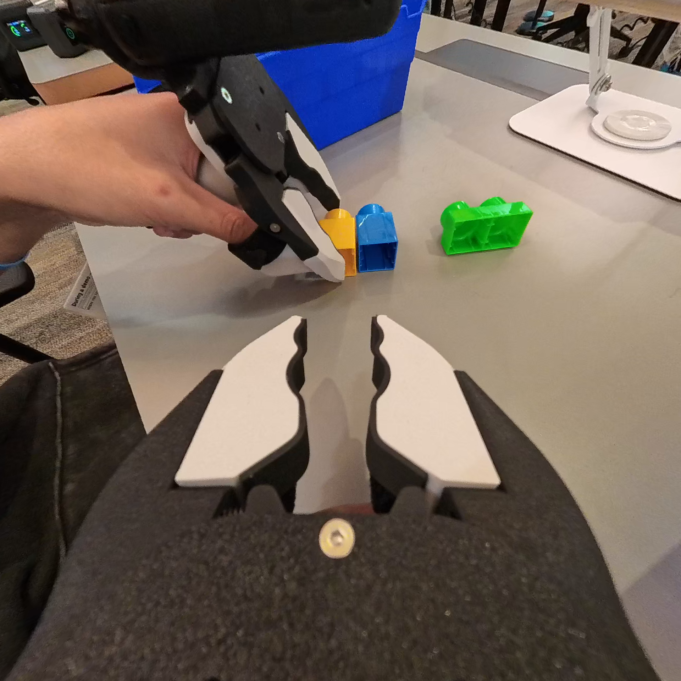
Q1. quick q: point (4,332) farther from cam than point (640,340)? Write 1 for yes and 0 for no.
A1. 1

Q2. Give me the direct distance from point (632,71) to point (4,332). Tell me briefly.
A2. Roughly 200.1 centimeters.

Q3. In this photo, does point (607,15) lie less than 10 centimeters from the point the shot was taken from? Write 1 for yes and 0 for no.
A3. 0

Q4. Which one is deeper in the image, point (208,212) or point (591,14)? Tell me briefly.
A4. It would be point (591,14).

Q5. Is point (668,60) or point (632,71) the nearer one? Tell me briefly.
A5. Looks like point (632,71).

